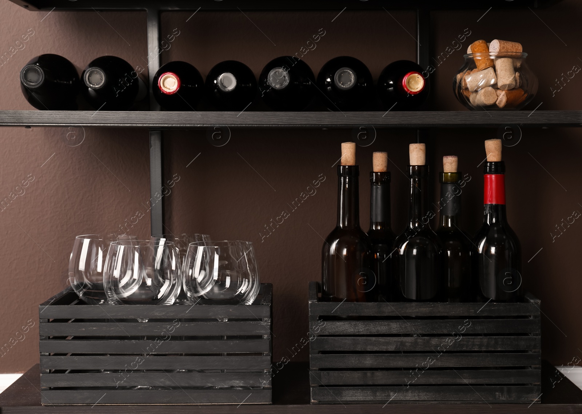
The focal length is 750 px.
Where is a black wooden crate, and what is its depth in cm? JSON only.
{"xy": [155, 351], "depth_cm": 111.3}
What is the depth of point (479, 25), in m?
1.328
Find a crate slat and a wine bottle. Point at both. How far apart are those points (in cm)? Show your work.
Crate slat: pixel (158, 349), depth ≈ 111.3 cm
Wine bottle: pixel (497, 236), depth ≈ 116.3 cm
Offset in the image plane ≈ 54.1 cm
Depth offset = 116.3 − 111.3 = 5.0 cm
Straight-line distance = √(offset in the image plane² + depth offset²) = √(54.1² + 5.0²) = 54.3 cm
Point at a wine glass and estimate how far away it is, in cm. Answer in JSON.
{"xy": [221, 272], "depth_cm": 112.1}
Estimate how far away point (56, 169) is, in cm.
133.9
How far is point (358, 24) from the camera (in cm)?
133.4
